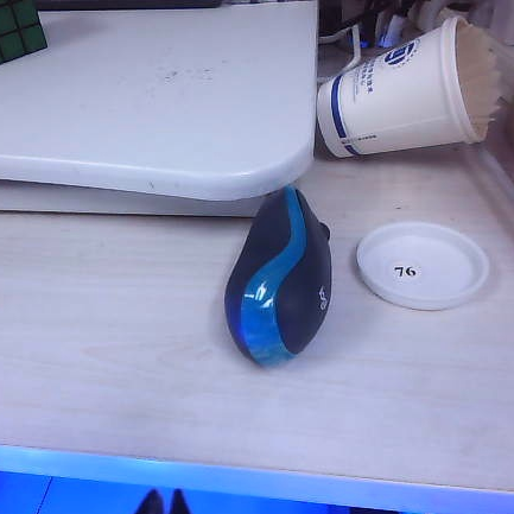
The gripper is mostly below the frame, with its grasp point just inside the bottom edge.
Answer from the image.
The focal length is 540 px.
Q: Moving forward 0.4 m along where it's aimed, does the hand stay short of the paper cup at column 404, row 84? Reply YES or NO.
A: NO
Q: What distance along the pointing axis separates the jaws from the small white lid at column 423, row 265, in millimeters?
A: ~205 mm
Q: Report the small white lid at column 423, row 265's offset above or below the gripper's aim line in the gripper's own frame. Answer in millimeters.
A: Down 69 mm
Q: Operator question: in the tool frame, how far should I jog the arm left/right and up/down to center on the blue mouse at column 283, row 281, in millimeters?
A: Right 34 mm / down 40 mm
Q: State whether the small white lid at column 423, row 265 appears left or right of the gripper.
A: Right
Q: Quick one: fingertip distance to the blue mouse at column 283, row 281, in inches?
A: ~5.8 in
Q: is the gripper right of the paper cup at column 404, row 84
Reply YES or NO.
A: NO
